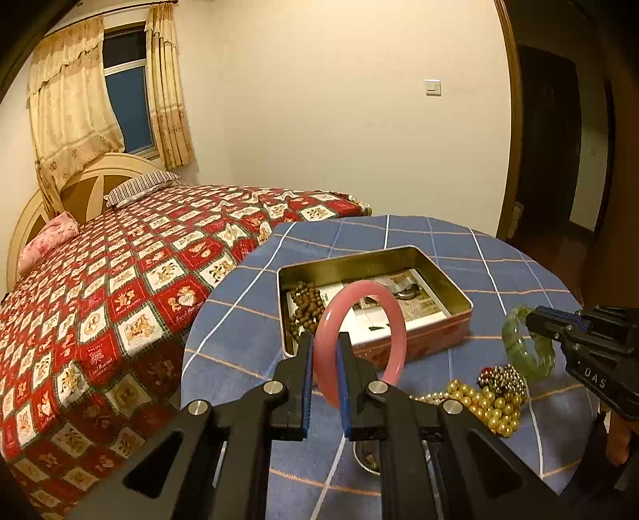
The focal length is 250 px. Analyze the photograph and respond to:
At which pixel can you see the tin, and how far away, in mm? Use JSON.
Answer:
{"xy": [455, 296], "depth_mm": 258}

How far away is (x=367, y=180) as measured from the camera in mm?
1553

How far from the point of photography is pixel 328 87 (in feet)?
4.283

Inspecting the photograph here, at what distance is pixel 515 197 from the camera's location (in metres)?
1.006

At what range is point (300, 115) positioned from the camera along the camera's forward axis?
155.6cm

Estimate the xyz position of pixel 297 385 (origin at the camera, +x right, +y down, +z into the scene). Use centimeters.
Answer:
(-0.8, 3.7, 7.6)

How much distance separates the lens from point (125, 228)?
2.682 ft

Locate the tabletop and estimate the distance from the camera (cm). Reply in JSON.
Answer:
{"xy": [499, 256], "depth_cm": 37.1}

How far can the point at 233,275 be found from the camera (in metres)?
0.391

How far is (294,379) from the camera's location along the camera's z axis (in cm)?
7.9

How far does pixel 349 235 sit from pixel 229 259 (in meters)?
0.240

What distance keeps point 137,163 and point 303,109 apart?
1473 millimetres

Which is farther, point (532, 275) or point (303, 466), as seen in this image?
point (532, 275)

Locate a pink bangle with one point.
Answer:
[360, 340]

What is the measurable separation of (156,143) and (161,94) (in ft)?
1.597

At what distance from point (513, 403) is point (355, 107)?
1.654 metres

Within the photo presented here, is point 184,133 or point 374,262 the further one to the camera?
point 184,133

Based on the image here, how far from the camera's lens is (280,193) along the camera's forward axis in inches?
31.37

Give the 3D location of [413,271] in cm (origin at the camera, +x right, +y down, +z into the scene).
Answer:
(14.0, -0.7, 35.8)
